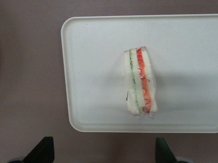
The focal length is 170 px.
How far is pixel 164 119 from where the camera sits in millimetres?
407

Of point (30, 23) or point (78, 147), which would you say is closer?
point (30, 23)

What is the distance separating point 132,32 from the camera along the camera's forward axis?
36.7 centimetres

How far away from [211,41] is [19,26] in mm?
417

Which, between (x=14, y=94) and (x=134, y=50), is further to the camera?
(x=14, y=94)

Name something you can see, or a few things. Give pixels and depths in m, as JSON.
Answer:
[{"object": "tray", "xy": [189, 64], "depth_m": 0.369}, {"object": "sandwich", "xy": [140, 81], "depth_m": 0.324}]

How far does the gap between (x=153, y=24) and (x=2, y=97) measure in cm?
39.7

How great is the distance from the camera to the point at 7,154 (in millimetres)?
482

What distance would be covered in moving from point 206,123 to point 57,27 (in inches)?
16.07

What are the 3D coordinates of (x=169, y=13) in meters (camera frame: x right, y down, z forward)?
(0.124, -0.140, 0.351)

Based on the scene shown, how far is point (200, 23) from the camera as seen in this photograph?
1.137 feet

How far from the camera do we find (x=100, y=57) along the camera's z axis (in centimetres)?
38.8

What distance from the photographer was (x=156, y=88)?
0.391m

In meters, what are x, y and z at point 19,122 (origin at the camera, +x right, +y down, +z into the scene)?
(-0.228, 0.107, 0.453)

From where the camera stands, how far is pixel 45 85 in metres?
0.421

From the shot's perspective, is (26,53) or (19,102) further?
(19,102)

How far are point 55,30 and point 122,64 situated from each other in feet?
0.540

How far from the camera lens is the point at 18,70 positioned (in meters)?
0.419
